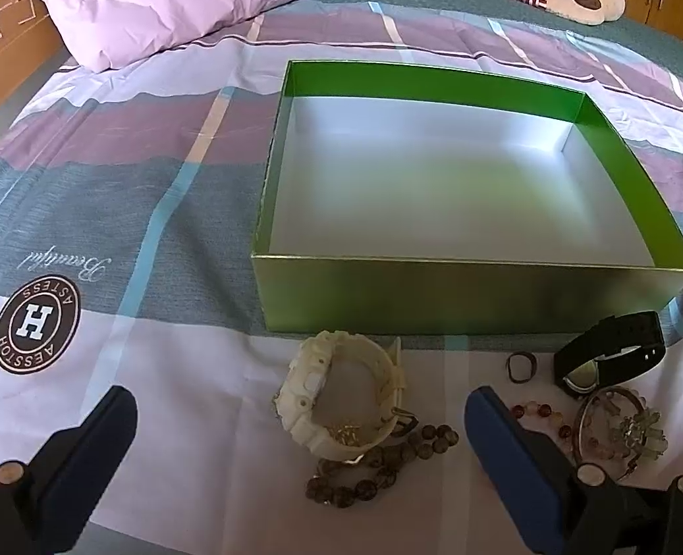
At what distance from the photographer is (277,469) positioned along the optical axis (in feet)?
0.62

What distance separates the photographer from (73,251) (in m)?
0.26

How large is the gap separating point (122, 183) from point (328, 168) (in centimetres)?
17.7

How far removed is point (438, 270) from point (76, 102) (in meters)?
0.47

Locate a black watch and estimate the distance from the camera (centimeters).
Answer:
(609, 350), 18.5 centimeters

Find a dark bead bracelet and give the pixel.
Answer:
(385, 465)

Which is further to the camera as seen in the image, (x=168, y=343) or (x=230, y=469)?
(x=168, y=343)

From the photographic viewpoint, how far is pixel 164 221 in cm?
28.1

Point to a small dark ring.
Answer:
(520, 368)

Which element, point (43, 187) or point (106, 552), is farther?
point (43, 187)

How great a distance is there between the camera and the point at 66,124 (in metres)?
0.36

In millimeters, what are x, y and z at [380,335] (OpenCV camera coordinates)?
(23, 34, 235)

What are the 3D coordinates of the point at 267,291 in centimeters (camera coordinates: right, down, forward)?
(-3.7, 0.7, 19.8)

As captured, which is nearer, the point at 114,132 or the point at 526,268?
the point at 526,268

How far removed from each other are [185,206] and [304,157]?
0.10 meters

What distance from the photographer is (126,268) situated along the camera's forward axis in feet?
0.84

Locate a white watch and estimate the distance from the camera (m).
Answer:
(339, 390), 0.216 m

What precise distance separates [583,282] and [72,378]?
302mm

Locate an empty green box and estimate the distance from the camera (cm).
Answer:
(471, 297), 20.2 cm

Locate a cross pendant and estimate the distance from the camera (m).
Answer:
[622, 436], 0.197 m

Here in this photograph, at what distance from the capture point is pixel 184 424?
197mm

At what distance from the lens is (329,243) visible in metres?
0.28

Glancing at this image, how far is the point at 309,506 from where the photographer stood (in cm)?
17.8
